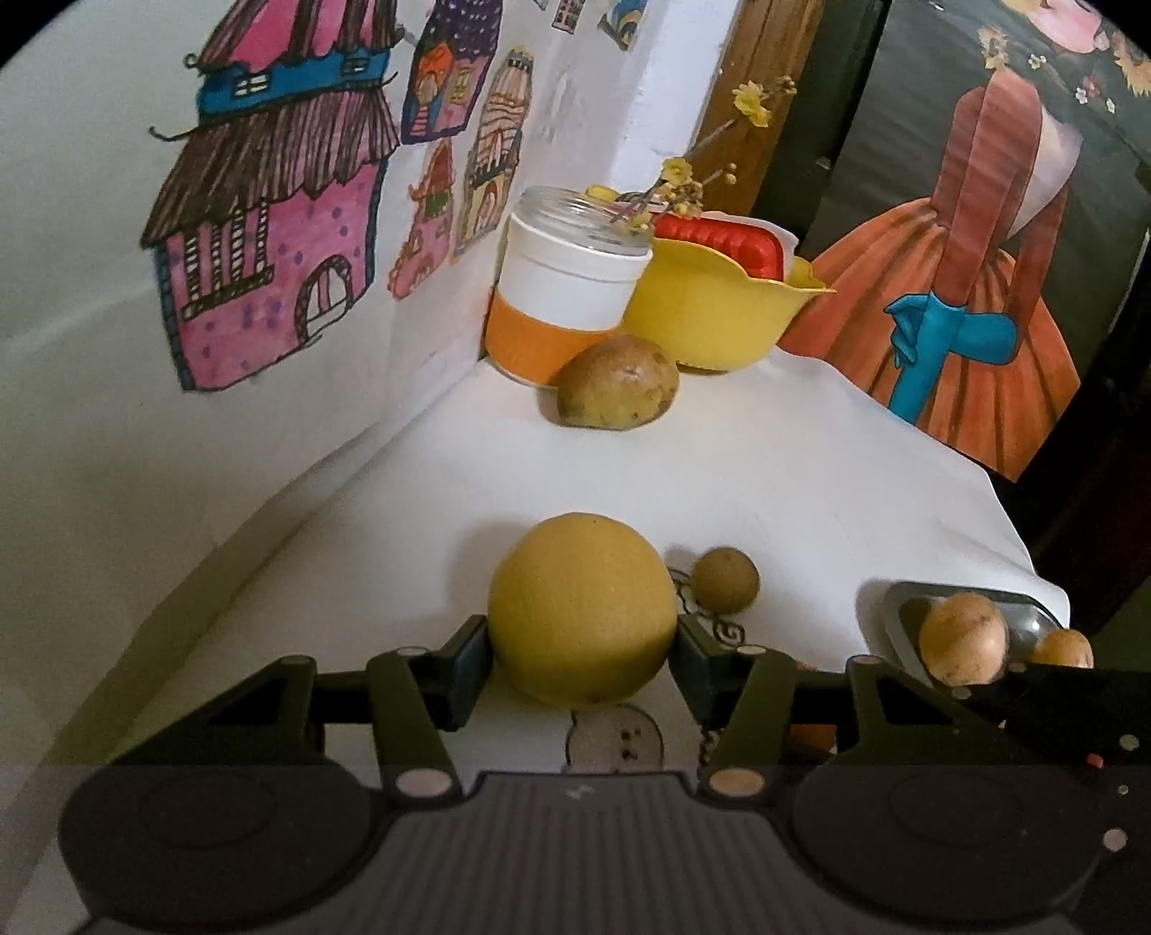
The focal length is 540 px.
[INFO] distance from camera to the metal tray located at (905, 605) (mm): 234
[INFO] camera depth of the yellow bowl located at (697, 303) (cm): 32.8
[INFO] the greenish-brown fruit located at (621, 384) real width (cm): 6.7
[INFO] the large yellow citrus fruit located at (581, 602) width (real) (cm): 5.0
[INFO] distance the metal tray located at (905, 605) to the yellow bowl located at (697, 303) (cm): 22.4
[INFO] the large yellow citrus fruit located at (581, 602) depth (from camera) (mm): 129
